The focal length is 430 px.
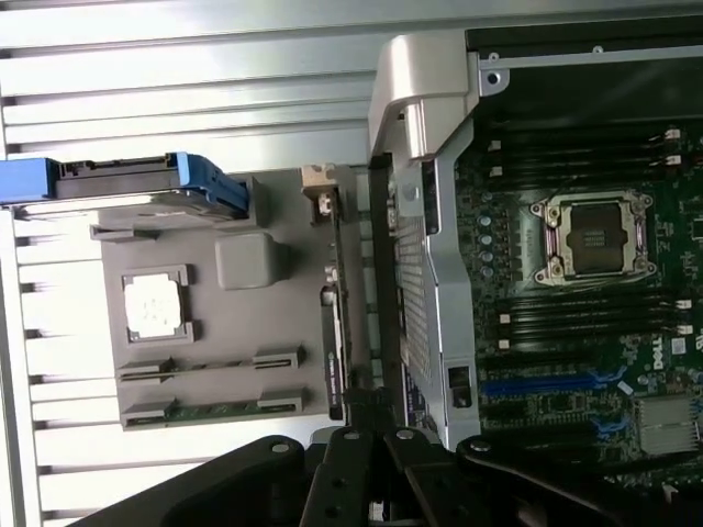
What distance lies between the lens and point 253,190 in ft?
1.062

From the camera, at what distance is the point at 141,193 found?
8.42 inches

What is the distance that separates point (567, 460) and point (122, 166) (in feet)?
1.280

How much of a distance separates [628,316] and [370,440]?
338mm

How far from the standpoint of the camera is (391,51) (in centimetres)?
20.7

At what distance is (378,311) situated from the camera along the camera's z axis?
0.365m

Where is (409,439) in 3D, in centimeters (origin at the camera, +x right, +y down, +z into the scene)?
(1.5, 4.3, 10.8)

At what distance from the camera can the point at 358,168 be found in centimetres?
37.0

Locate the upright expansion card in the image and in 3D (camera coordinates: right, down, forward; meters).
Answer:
(331, 329), at (-0.013, 0.041, 0.292)

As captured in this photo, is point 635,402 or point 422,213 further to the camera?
point 635,402

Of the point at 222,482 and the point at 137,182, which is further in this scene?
the point at 137,182

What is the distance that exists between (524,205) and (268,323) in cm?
23.2

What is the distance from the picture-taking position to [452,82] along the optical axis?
0.664ft

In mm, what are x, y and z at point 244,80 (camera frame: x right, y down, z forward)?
(-91, -163, 371)

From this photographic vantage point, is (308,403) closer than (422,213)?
No

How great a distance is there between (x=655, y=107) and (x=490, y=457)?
0.336m

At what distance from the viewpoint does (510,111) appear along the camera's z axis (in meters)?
0.310

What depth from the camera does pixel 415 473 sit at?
0.089 m
